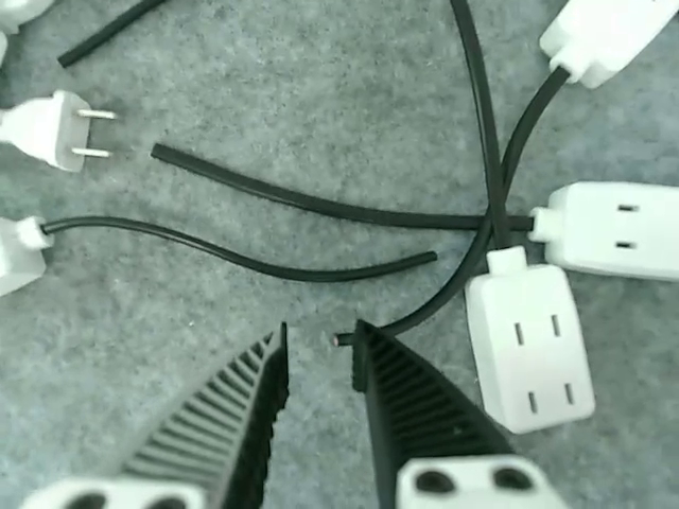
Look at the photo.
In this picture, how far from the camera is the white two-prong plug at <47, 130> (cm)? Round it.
Approximately 15 cm.

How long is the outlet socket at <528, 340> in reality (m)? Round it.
It comes to about 0.06 m.

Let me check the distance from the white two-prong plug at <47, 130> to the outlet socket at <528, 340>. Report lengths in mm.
About 165 mm apart.

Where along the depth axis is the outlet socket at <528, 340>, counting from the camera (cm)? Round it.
It's roughly 15 cm from the lens.

